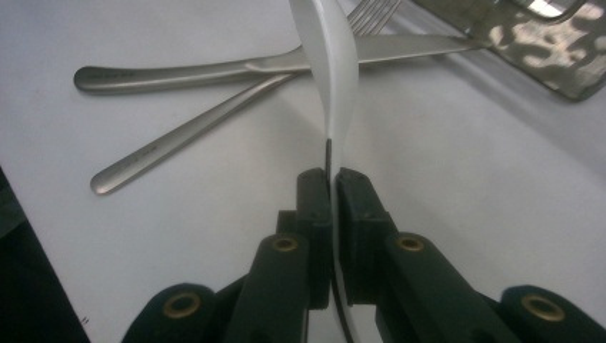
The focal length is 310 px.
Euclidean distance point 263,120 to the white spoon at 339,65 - 78 mm
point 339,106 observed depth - 98 mm
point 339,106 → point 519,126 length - 117 mm
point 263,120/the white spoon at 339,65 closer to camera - The white spoon at 339,65
